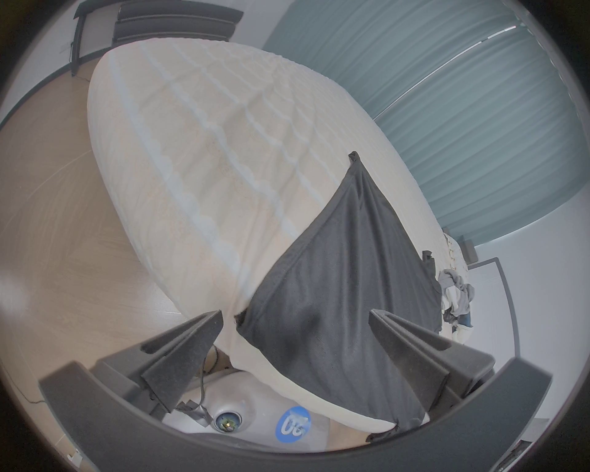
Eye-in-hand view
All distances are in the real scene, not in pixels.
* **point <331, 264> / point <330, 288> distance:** 29 millimetres
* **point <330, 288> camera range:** 175 millimetres
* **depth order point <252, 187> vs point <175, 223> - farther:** point <252, 187>
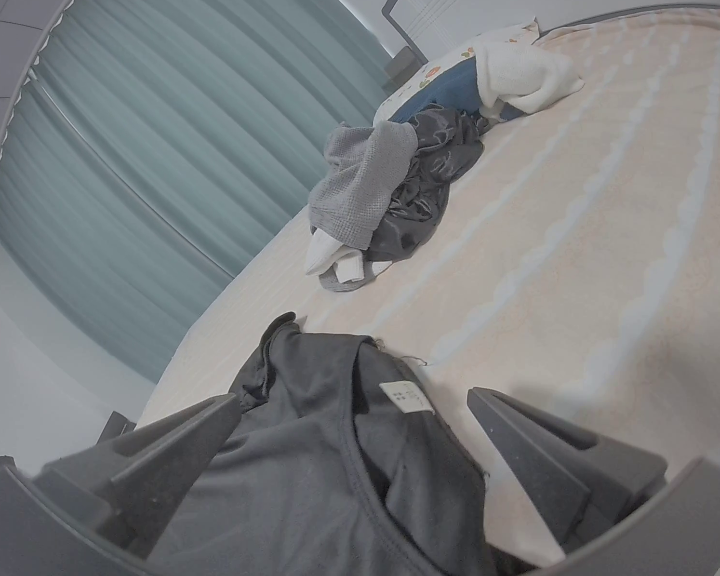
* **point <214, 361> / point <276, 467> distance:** 433 millimetres
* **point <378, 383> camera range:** 163 millimetres
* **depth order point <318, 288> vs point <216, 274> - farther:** point <216, 274>
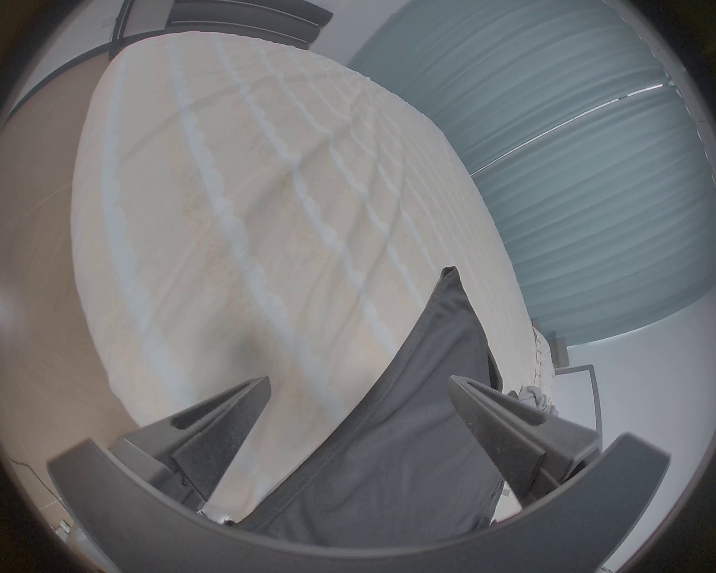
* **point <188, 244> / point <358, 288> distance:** 137 millimetres
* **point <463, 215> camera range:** 520 millimetres
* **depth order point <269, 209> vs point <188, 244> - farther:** point <269, 209>
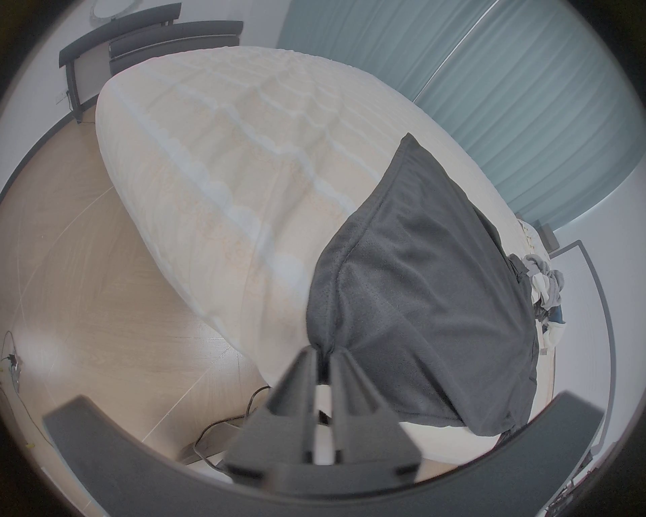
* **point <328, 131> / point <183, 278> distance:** 222 millimetres
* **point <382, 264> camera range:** 132 millimetres
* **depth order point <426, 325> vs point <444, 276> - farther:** point <444, 276>
